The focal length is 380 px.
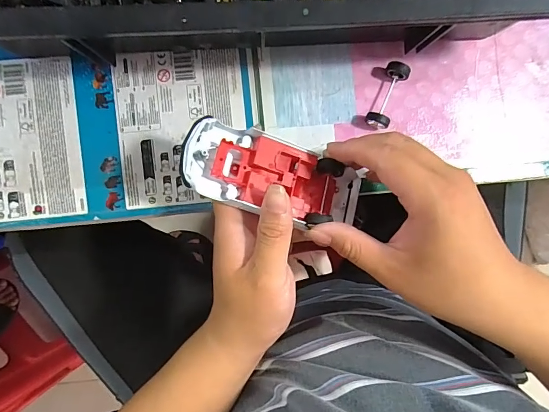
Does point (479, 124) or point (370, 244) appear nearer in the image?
point (370, 244)

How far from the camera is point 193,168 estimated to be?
0.842ft

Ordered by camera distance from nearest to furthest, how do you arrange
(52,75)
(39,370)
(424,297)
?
1. (424,297)
2. (52,75)
3. (39,370)

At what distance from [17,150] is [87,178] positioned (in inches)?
2.41

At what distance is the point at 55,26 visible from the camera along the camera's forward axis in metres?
0.23

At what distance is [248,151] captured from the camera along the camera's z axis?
262 millimetres

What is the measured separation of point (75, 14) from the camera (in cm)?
23.4

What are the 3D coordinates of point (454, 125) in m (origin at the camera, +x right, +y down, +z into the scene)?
(0.158, -0.071, 0.333)

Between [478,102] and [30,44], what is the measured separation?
0.38 metres

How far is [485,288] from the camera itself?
0.22m

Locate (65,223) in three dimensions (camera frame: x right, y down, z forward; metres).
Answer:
(-0.181, 0.015, 0.331)

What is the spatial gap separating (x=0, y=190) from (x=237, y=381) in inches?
9.93

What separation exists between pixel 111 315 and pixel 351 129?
355 mm

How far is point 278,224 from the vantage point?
0.792 feet

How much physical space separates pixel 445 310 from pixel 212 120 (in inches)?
7.42

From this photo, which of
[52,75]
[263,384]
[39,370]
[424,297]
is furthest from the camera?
[39,370]

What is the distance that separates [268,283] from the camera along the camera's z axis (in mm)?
240

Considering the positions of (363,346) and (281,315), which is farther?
(363,346)

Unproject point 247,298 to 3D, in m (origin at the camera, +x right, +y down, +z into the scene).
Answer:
(-0.017, 0.059, 0.242)

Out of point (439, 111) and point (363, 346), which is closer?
point (363, 346)

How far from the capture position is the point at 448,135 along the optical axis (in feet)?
1.10

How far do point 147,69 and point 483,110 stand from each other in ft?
0.96

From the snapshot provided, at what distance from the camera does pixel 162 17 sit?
23.4 centimetres
